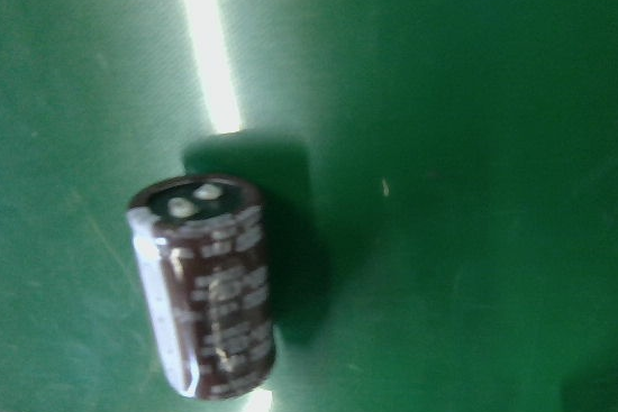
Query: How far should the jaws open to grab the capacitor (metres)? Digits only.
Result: 0.027
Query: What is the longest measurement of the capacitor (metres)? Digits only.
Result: 0.054
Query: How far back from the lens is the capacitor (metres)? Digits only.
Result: 0.107
